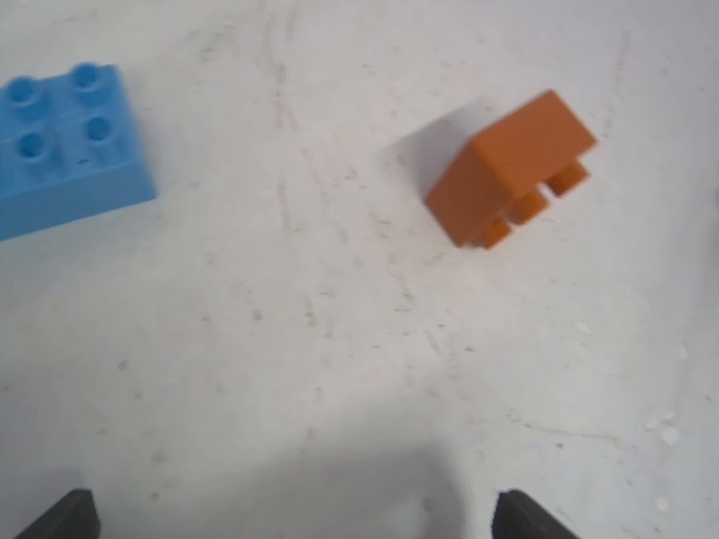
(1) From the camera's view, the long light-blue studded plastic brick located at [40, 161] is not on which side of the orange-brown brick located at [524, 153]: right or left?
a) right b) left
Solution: a
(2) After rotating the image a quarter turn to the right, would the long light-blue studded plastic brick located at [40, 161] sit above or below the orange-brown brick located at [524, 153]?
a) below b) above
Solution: b
